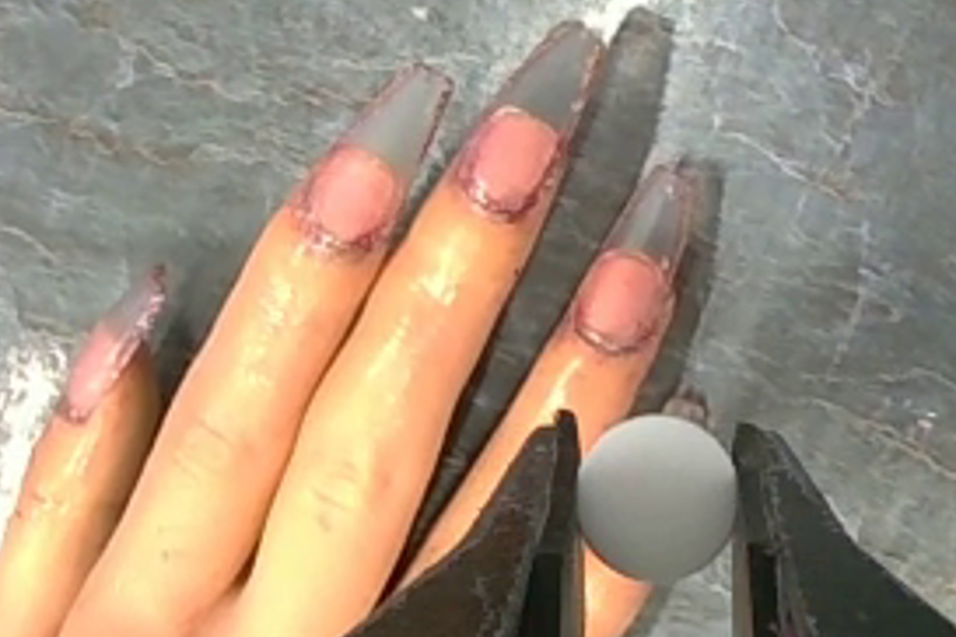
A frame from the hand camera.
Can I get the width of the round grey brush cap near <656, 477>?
0.6 in

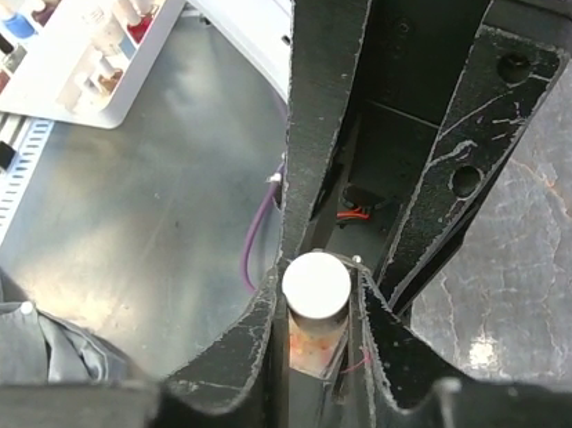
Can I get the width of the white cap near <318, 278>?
0.6 in

